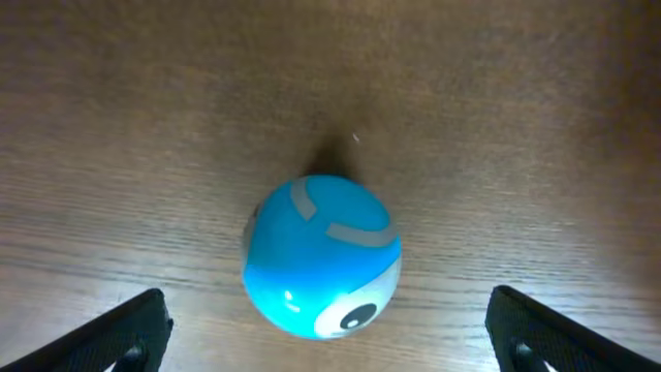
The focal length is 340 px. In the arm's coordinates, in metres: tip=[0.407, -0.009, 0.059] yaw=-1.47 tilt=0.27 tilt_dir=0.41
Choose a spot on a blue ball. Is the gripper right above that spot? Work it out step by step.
Blue ball: pixel (322, 243)
Where the gripper would land: (330, 292)
Error right in the picture ≈ -0.003 m
Error up in the picture ≈ 0.013 m
Picture right, in the arm's axes = (cos(yaw), sin(yaw)) = (cos(-1.47), sin(-1.47)) = (0.101, -0.995)
Picture up, in the arm's axes = (-sin(yaw), cos(yaw)) = (0.995, 0.101)
Move = error right × picture right + error up × picture up = -0.003 × (0.101, -0.995) + 0.013 × (0.995, 0.101) = (0.013, 0.004) m
New position = tip + move = (0.407, -0.009) + (0.013, 0.004) = (0.420, -0.005) m
Distance to move = √(0.013² + 0.004²) = 0.014 m
Lined up (within 0.02 m)? 0.014 < 0.02, so yes
